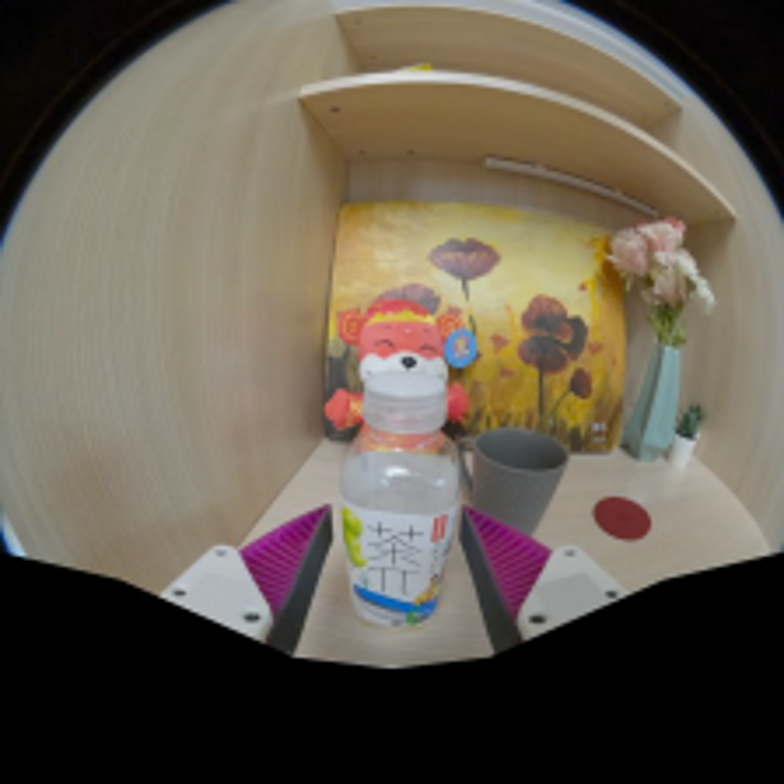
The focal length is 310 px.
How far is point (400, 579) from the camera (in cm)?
14.8
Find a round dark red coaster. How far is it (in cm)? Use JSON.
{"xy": [621, 519], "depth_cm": 26.7}
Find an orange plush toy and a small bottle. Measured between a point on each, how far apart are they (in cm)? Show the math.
Orange plush toy: pixel (397, 337), depth ≈ 35.7 cm
Small bottle: pixel (400, 481), depth ≈ 13.5 cm
Offset in the image plane ≈ 10.4 cm
Depth offset = 35.7 − 13.5 = 22.2 cm
Straight-line distance = √(offset in the image plane² + depth offset²) = √(10.4² + 22.2²) = 24.5 cm
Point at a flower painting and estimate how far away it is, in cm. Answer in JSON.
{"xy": [540, 299], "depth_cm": 42.2}
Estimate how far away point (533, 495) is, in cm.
21.5
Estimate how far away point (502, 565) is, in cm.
9.5
